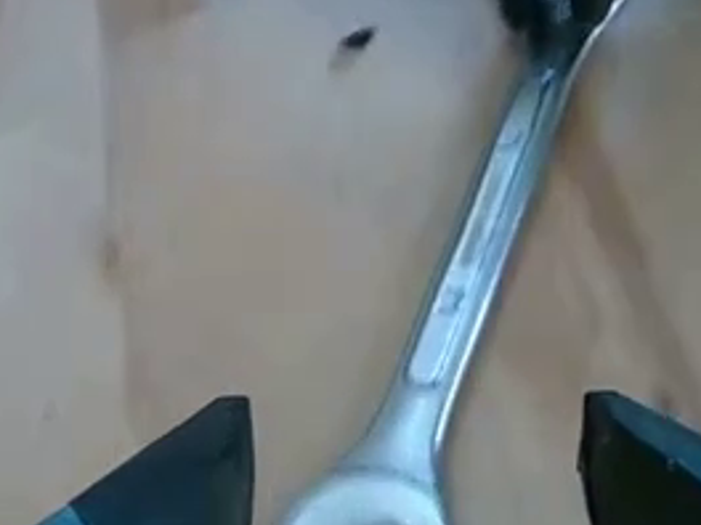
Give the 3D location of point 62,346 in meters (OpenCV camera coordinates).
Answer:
(-0.057, 0.017, 0.170)

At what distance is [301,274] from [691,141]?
2.86 inches

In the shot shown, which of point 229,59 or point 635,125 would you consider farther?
point 229,59

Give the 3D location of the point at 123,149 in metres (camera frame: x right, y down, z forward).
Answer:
(-0.051, -0.025, 0.192)

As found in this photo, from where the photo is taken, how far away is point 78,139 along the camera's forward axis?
19.9 centimetres

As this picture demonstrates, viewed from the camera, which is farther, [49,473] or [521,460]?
[49,473]

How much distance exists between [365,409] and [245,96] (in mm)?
79

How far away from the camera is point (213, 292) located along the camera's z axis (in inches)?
6.49

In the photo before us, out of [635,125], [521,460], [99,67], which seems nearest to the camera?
[521,460]

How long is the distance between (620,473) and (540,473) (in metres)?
0.038

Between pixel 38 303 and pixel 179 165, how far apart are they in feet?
0.135

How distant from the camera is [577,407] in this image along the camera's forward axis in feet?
0.436

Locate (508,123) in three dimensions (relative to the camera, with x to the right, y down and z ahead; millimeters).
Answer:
(30, -26, 162)

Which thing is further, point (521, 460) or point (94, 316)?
point (94, 316)

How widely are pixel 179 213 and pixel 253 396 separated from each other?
4.6 centimetres

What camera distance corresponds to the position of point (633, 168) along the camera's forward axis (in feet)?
0.493

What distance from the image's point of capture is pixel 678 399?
5.07 inches

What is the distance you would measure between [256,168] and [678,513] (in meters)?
0.117

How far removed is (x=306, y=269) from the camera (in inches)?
6.34

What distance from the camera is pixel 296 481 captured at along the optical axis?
14.1 cm

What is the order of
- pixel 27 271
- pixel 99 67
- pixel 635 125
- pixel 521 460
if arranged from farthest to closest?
pixel 99 67
pixel 27 271
pixel 635 125
pixel 521 460

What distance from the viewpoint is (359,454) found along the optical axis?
0.455 ft

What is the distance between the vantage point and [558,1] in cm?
17.4
